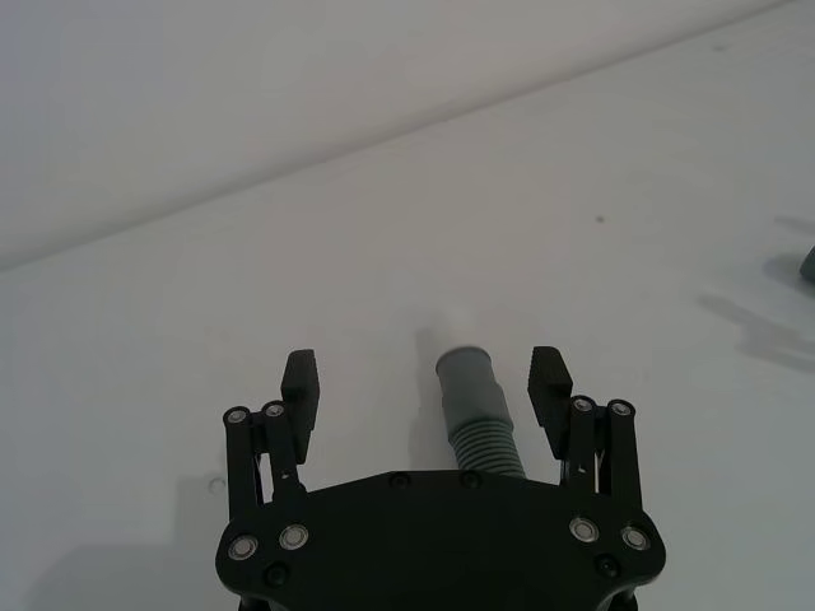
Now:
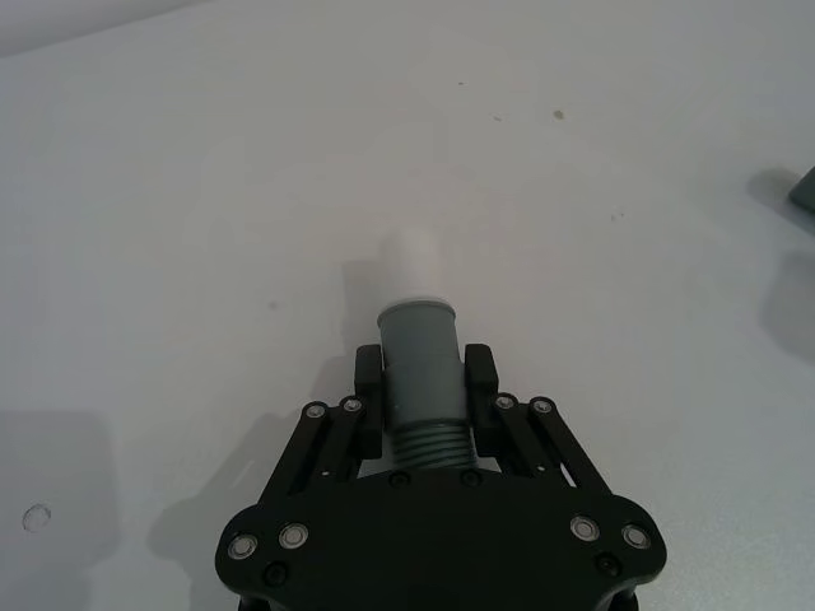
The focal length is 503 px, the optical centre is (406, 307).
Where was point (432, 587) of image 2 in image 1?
on the gripper
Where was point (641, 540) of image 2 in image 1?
on the gripper
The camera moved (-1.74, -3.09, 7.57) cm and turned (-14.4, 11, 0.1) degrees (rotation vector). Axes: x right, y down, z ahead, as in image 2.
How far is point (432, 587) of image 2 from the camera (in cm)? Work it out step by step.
Same point in image 1: it moves with the camera, so can't triangulate
Estimated depth ≈ 8.7 cm
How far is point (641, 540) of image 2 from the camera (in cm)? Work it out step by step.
Same point in image 1: it moves with the camera, so can't triangulate
Estimated depth ≈ 9.4 cm
